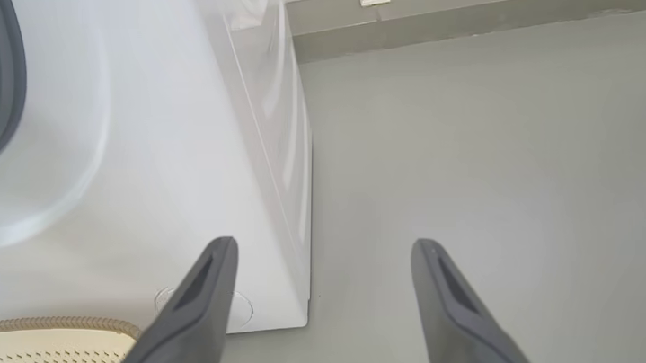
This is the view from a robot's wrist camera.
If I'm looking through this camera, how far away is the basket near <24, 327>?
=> Depth: 44.5 cm.
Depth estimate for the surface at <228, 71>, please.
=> Maybe 33.3 cm.
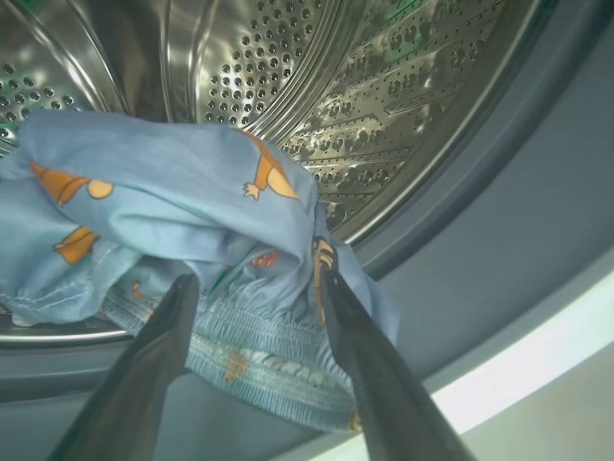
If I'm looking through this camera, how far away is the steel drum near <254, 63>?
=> Depth: 37.0 cm.
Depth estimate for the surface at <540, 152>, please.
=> Maybe 13.0 cm.
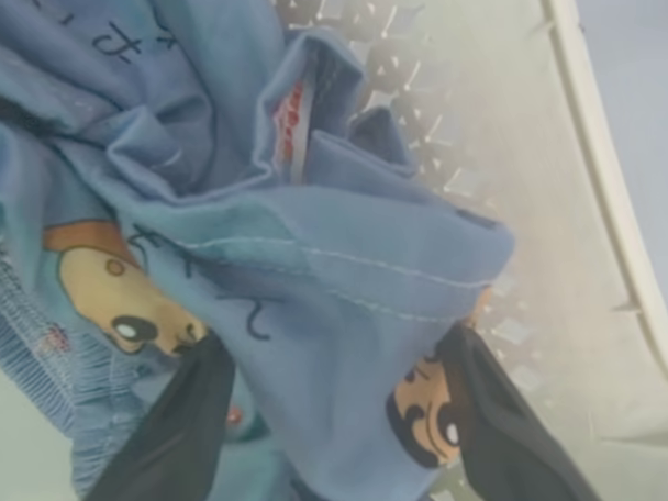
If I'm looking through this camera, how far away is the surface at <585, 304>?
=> Depth: 10.6 cm.
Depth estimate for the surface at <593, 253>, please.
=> Maybe 10.2 cm.
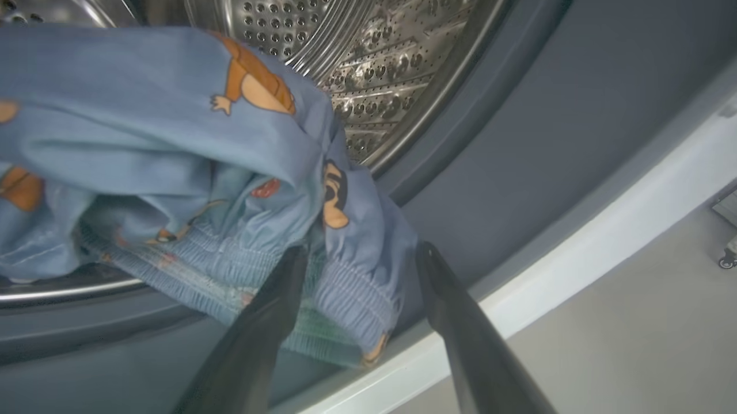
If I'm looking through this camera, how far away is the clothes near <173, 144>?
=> Depth: 7.5 cm.
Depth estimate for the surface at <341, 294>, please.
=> Maybe 8.9 cm.
